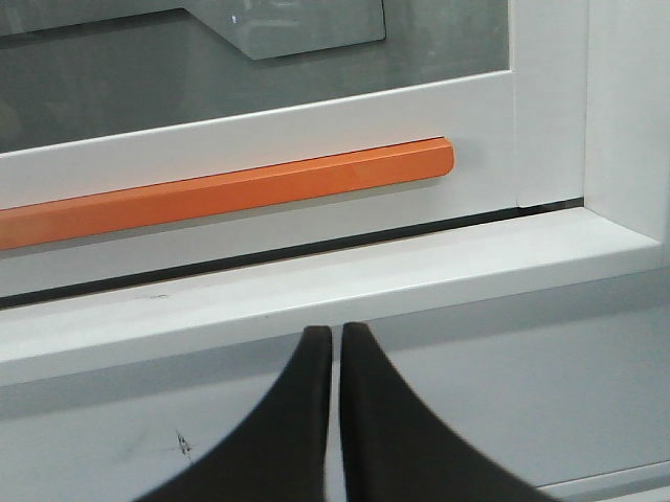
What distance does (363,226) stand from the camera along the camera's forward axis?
402mm

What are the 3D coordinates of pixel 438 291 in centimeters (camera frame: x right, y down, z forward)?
(7.0, 3.8, 35.4)

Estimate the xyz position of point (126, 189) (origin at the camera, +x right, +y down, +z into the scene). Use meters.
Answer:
(-0.149, -0.032, 0.370)

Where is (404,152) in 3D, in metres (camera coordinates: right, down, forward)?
(0.049, -0.059, 0.368)

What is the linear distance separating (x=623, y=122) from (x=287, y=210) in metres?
0.24

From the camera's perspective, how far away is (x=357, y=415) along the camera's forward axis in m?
0.08

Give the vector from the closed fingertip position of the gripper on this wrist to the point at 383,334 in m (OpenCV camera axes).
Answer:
(0.033, 0.040, 0.244)

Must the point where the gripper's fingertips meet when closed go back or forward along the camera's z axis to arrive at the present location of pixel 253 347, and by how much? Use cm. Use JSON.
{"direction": "forward", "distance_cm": 23.7}

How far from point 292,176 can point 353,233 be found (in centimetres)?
7.4

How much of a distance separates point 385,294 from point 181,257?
15.8 centimetres

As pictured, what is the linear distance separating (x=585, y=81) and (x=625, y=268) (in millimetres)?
135

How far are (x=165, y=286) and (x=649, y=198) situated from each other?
1.136 ft

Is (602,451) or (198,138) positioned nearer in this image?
(198,138)

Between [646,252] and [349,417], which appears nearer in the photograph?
[349,417]

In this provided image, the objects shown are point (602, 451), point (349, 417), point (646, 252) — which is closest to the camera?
point (349, 417)

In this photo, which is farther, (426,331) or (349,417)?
(426,331)

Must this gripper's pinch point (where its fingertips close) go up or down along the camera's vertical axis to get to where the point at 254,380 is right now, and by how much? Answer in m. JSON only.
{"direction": "down", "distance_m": 0.073}

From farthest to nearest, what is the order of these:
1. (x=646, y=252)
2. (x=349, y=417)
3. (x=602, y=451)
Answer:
(x=602, y=451) → (x=646, y=252) → (x=349, y=417)

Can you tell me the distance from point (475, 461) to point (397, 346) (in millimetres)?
308

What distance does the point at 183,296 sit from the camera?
0.37 m

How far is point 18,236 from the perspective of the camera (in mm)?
355

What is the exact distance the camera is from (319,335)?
0.11 m

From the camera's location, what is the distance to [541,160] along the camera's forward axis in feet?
1.29

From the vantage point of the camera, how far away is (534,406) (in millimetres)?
402

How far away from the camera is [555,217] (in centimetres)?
40.8

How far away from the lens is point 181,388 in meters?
0.36

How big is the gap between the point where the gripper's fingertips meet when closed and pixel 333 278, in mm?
247
